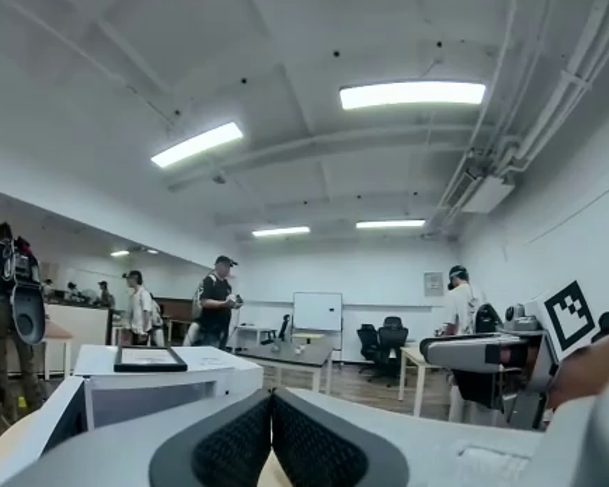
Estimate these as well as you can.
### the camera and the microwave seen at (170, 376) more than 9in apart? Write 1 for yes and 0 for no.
1

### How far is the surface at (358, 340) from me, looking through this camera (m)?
4.696m

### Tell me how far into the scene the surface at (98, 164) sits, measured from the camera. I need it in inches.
92.1in

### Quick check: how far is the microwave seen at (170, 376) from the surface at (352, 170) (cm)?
382.1cm

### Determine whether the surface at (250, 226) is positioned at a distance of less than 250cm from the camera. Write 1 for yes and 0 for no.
0

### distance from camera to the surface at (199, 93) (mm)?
2278mm

